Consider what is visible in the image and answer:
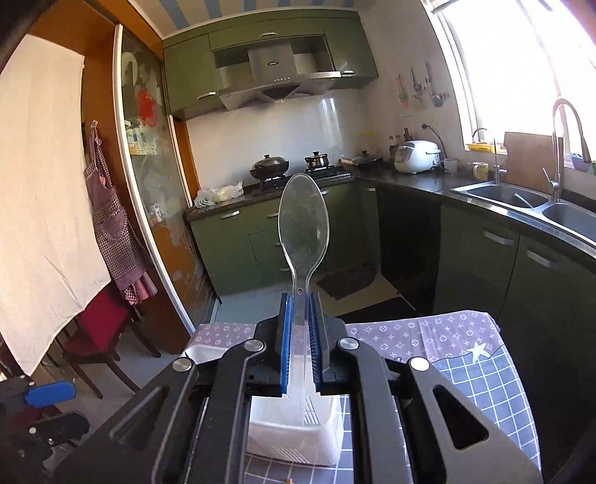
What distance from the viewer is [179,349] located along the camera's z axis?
1295 mm

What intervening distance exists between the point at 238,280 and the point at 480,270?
1.618 m

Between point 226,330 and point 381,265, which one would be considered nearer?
point 226,330

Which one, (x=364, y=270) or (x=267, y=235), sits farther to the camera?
(x=364, y=270)

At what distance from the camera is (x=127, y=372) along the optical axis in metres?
1.123

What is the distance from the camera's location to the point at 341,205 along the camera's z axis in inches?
65.62

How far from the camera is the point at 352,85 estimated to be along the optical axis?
170.9cm

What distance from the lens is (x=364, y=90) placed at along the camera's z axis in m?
1.804

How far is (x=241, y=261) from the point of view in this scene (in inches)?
67.62

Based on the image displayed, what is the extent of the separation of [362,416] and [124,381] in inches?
58.39

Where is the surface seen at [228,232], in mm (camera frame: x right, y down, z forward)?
(-491, -96, 1617)

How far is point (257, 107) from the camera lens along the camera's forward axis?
5.915 ft

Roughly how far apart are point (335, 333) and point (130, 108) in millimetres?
1472

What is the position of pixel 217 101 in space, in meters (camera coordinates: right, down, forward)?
(-0.627, -1.153, 1.501)

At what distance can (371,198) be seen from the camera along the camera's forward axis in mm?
1461

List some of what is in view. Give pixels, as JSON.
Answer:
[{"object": "clear spoon", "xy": [304, 227]}]

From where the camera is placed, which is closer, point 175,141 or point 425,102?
point 425,102

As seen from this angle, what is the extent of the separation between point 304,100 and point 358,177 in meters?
0.997
